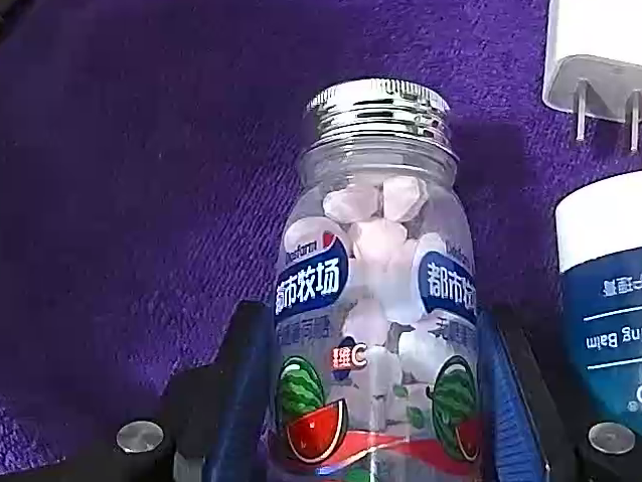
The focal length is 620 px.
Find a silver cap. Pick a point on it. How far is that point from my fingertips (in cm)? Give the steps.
Where the fingertips would meet: pixel (382, 332), depth ≈ 12.9 cm
Silver cap: pixel (365, 107), depth ≈ 11.6 cm
Forward = object depth - fingertip depth = 11.6 - 12.9 = -1.3 cm
Right of the fingertips ≈ -0.3 cm
Down from the fingertips ≈ -4.7 cm
Total distance = √(forward² + right² + down²) = √((-1.3)² + (-0.3)² + (-4.7)²) = 4.9 cm
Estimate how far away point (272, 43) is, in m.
0.155
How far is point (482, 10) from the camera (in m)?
0.156
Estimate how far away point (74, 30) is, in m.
0.161
